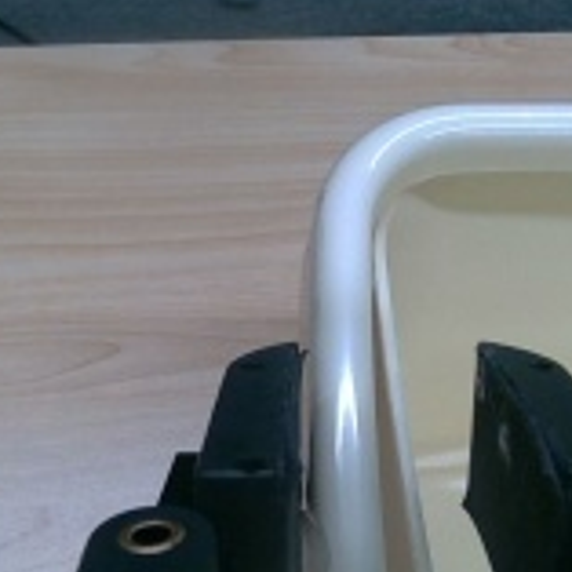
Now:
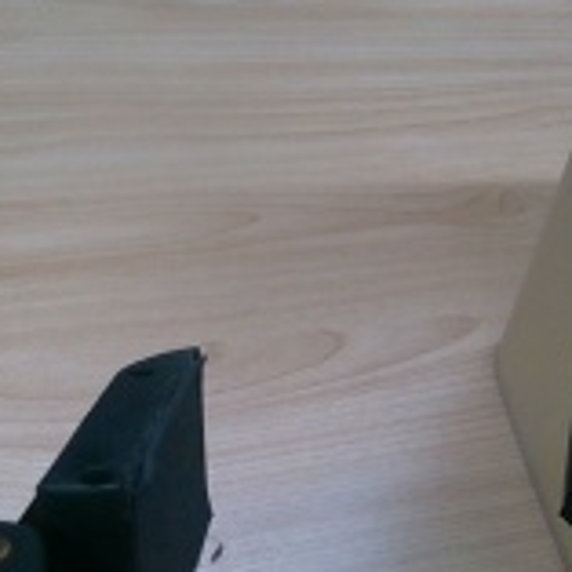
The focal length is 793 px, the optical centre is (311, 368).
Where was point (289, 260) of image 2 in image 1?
[144, 404]
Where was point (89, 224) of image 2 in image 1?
out of view
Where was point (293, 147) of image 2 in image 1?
[173, 258]
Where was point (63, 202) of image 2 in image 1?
out of view
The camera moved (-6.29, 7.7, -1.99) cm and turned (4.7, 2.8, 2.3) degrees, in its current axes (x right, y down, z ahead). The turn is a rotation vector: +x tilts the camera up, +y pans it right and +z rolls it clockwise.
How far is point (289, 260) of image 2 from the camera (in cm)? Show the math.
Match in image 1: (144, 404)
Lens distortion: small
Without the rotation = (144, 404) rotated by (-4.7, -2.8, -2.3) degrees = (105, 478)
Shift in y = 478 - 260 = 218 px
Pixels from centre = 478 - 368 = 110 px
Depth = (focal length * move down - pixels from centre * move ahead) / shift = (793 * 7.7 - 110 * (-1.99)) / 218 = (6106.1 - (-218.9)) / 218 = 6325 / 218 = 29.0 cm
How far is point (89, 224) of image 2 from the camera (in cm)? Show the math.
Match in image 1: out of view, so can't triangulate
Depth by eye: about 29.1 cm
